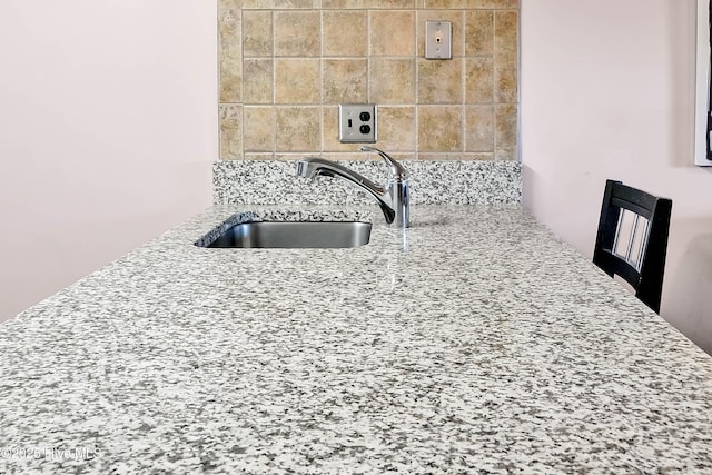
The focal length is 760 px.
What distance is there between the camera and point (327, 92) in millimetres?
1989

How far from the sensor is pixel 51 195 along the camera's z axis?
202 centimetres

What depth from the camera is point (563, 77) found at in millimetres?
1938

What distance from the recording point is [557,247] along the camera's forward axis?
1.28m

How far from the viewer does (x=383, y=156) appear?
163cm

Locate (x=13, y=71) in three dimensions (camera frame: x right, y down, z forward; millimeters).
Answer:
(-888, -430, 1977)

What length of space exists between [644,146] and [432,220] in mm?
632

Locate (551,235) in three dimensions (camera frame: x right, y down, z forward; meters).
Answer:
(0.36, 0.00, 1.42)

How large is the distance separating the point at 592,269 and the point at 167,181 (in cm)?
128

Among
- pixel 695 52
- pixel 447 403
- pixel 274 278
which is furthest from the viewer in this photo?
pixel 695 52

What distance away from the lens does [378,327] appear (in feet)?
2.52

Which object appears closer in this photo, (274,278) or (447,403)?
(447,403)

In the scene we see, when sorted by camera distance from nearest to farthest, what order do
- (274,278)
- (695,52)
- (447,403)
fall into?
1. (447,403)
2. (274,278)
3. (695,52)

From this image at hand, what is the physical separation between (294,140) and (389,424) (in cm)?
155

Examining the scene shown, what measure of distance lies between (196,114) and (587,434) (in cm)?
167

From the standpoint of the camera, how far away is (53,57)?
6.47ft

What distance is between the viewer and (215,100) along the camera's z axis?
6.56ft

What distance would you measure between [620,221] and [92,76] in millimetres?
1354

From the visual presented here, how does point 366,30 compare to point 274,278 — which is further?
point 366,30

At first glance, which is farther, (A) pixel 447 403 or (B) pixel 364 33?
(B) pixel 364 33

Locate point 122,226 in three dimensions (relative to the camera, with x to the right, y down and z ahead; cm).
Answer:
(-62, -3, 203)

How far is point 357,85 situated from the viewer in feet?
6.51

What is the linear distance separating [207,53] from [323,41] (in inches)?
12.0
